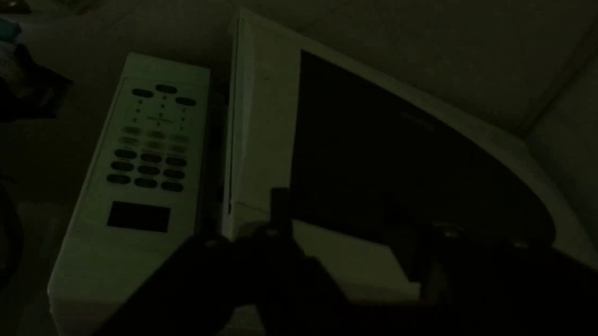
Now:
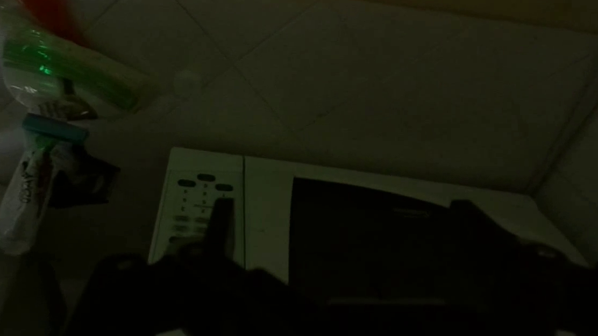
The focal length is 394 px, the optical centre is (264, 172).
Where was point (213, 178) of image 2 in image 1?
[174, 90]
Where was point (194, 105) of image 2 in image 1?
[153, 8]
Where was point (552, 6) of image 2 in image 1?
out of view
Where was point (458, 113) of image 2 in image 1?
[454, 36]
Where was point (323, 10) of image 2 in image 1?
out of view
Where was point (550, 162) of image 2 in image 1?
[548, 99]
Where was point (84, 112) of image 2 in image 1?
[13, 2]
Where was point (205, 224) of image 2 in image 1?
[159, 139]
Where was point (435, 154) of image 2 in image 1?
[425, 83]
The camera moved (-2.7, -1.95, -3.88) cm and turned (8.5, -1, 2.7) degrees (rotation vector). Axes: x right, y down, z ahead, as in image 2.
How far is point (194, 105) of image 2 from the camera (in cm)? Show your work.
In image 1: (153, 8)
Lens distortion: small
Without the rotation = (153, 8) rotated by (-8.5, 1, -2.7) degrees = (160, 78)
Parallax in x = 160 − 194 = -34 px
Pixels from centre = 160 − 264 = -104 px
Depth = (focal length × move right − pixels from centre × move ahead) ÷ parallax = (394 × (-2.7) − (-104) × (-3.88)) ÷ (-34) = (-1063.8 − 403.52) ÷ (-34) = -1467.32 ÷ (-34) = 43.2 cm
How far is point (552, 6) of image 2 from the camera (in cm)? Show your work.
In image 1: out of view, so can't triangulate
Estimated depth ≈ 37.5 cm
